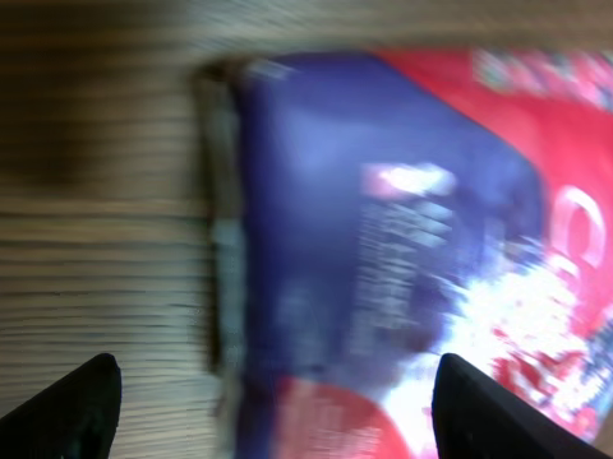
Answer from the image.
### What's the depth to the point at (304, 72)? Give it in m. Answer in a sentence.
The depth of the point at (304, 72) is 0.076 m.

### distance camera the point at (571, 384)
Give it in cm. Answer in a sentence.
The point at (571, 384) sits 12.3 cm from the camera.

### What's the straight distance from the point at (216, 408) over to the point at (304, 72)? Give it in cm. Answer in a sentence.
Going straight from the point at (216, 408) to the point at (304, 72) covers 14.1 cm.

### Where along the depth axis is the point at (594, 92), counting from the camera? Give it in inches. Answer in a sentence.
The range from the camera to the point at (594, 92) is 3.7 in.

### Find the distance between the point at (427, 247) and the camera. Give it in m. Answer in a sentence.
Looking through the camera, the point at (427, 247) is about 0.090 m away.

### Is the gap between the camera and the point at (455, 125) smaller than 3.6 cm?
No

